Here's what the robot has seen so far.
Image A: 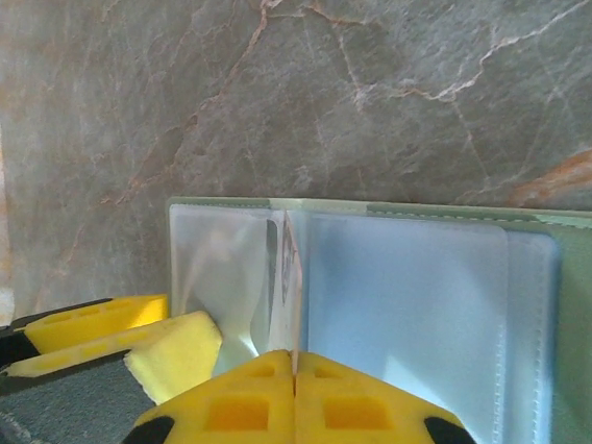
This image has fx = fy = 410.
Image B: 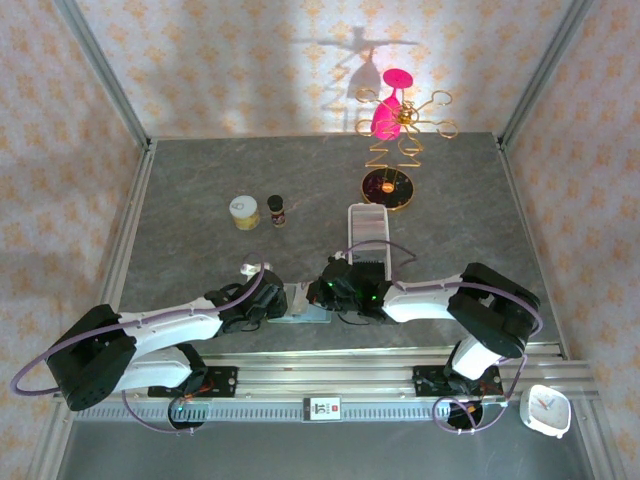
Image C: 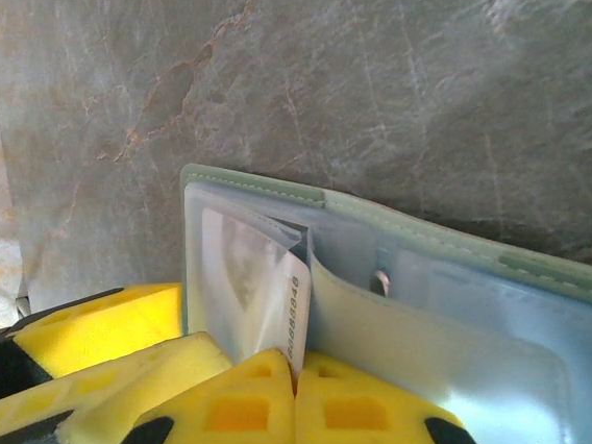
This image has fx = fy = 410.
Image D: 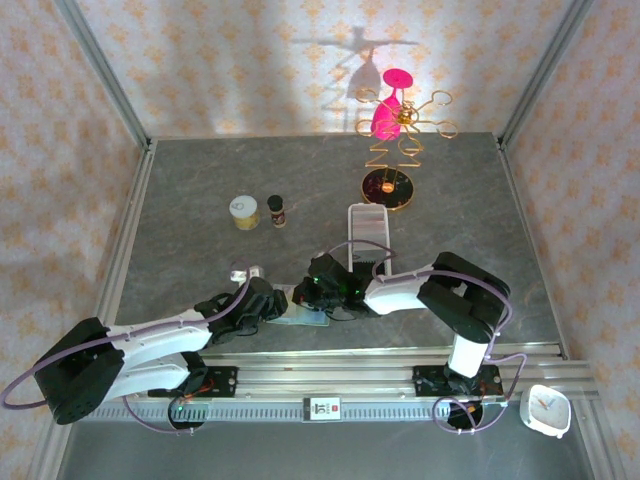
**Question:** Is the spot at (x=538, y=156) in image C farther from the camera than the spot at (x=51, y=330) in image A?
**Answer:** no

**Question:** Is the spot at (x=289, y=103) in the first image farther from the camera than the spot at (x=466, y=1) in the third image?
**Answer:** yes

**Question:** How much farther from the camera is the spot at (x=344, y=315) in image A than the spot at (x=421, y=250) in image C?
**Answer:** 1.7 inches

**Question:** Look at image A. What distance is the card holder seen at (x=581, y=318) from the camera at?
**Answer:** approx. 3.2 inches

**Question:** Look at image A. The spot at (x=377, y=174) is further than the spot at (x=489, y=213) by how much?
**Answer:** approx. 0.8 inches

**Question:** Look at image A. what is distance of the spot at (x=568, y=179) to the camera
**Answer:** approx. 3.2 inches

